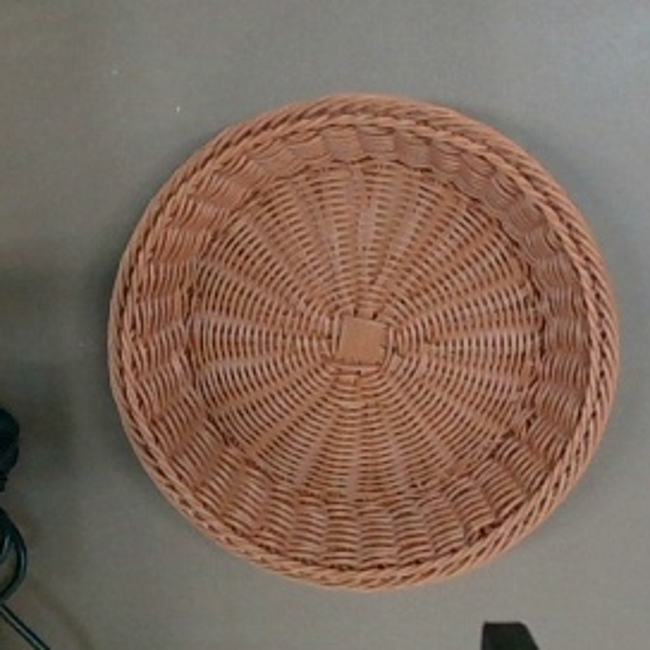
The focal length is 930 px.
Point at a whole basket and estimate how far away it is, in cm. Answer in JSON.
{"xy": [369, 354], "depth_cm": 57.4}
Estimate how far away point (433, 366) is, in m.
0.574
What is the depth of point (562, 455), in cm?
54.1
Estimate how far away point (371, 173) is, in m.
0.550
